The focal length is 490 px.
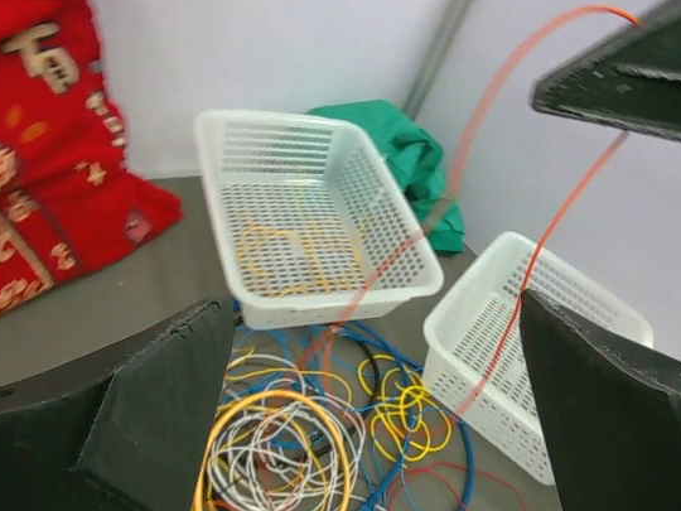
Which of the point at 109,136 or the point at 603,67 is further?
the point at 109,136

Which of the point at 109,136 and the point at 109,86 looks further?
the point at 109,86

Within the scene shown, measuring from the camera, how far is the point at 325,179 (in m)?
0.825

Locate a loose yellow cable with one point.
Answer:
(290, 251)

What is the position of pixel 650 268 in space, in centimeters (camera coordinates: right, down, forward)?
(47.1, 1.9, 71.7)

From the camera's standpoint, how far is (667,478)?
7.1 centimetres

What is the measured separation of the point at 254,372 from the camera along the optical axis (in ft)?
1.839

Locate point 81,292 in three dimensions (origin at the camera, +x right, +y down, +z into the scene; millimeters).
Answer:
(-291, 41, 571)

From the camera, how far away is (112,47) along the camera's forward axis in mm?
639

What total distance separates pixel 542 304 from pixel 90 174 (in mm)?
524

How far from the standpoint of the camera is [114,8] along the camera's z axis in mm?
609

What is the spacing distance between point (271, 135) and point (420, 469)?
506 mm

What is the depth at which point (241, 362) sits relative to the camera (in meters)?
0.570

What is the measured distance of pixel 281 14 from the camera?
2.417 ft

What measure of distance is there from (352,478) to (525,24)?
2.472 ft

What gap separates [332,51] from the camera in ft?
2.734

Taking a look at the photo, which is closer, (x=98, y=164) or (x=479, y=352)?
(x=98, y=164)

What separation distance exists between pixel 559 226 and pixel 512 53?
0.314m
